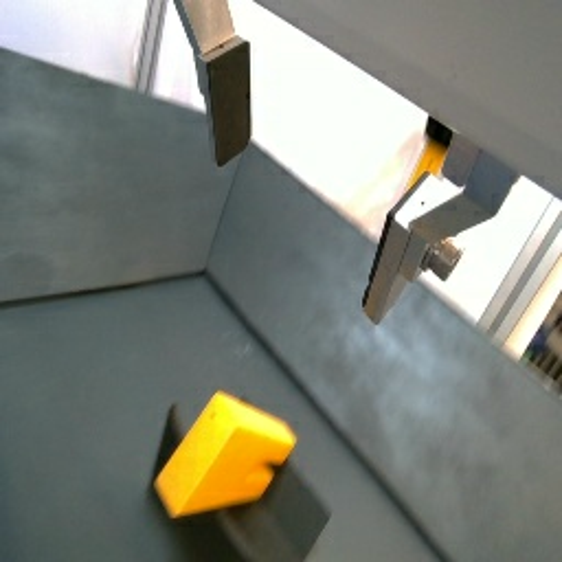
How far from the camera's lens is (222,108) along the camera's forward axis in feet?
0.472

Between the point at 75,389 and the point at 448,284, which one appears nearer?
the point at 75,389

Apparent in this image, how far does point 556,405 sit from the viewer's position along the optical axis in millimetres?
406

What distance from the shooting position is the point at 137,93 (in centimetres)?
48.4

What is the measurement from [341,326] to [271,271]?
4.94 inches

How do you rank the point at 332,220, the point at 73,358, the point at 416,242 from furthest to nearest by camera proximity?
the point at 332,220
the point at 73,358
the point at 416,242

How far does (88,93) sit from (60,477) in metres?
0.343

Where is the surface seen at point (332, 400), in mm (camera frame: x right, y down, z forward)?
(75, 114, 446)

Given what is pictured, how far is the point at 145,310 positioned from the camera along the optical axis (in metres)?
0.444

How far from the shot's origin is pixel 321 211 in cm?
55.9

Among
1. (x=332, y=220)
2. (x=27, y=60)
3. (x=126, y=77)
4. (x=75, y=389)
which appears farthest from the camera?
(x=126, y=77)

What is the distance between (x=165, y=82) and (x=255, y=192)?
1.694 feet

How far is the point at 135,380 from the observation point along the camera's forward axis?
1.184ft

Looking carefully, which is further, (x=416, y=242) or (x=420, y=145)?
(x=420, y=145)

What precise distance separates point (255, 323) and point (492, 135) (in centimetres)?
45.2

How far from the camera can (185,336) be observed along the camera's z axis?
44.2 centimetres

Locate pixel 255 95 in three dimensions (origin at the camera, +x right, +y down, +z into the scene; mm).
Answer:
(-41, -309, 752)

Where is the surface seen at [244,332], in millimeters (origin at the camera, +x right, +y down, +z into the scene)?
(-43, 54, 502)

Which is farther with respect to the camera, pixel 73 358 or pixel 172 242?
pixel 172 242

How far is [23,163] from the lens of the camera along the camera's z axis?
14.49 inches

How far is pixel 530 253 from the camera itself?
464 millimetres

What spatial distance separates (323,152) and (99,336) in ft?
1.523

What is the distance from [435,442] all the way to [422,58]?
0.419 metres
